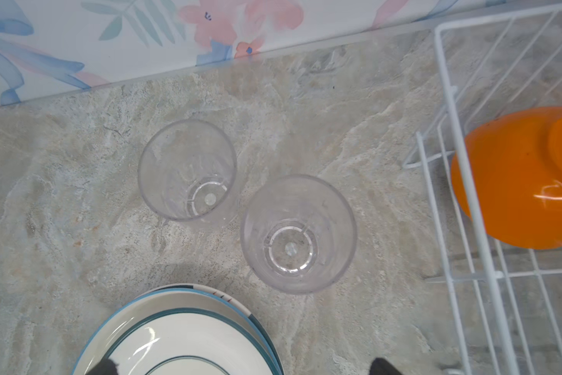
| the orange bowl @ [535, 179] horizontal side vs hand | right |
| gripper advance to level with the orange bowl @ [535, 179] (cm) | 12.1 |
